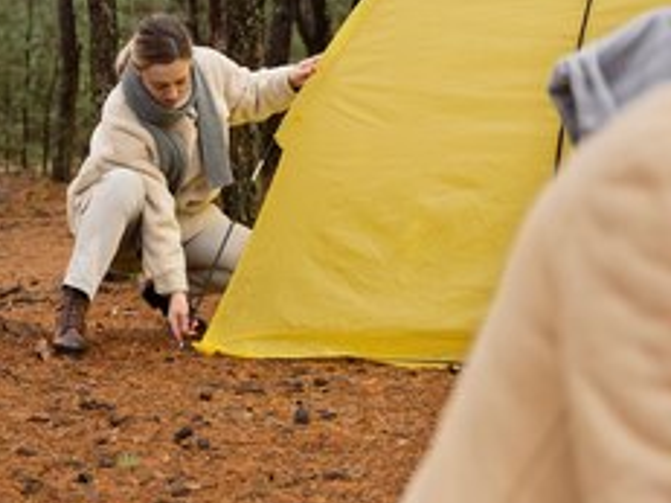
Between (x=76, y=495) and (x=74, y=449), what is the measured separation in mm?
521

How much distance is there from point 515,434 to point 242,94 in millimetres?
5345

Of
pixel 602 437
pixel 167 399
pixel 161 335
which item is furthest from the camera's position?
pixel 161 335

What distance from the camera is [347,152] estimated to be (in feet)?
20.7

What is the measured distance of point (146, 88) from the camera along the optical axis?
6.48 metres

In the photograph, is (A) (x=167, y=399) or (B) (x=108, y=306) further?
(B) (x=108, y=306)

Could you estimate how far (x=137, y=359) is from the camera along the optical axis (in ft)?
20.8

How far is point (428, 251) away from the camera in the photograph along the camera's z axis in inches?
242

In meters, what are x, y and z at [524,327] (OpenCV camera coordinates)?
(0.17, 0.07, 1.49)

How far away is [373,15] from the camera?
6.45 m

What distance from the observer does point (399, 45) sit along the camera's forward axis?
6.36 m

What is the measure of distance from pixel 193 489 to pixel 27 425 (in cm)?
94

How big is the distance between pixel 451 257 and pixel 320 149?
703 mm

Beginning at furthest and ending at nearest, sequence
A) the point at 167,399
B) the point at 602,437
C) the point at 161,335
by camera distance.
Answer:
the point at 161,335, the point at 167,399, the point at 602,437

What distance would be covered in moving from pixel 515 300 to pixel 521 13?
189 inches

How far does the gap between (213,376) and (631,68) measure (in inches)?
155

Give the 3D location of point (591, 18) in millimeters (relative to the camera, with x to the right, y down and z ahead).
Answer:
(956, -872, 6050)

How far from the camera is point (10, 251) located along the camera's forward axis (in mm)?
11411

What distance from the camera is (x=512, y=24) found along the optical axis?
20.2ft

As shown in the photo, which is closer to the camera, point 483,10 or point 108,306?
point 483,10

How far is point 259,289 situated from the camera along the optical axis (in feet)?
21.1

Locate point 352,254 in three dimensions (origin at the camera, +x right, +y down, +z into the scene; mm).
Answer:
(66, 10, 6277)
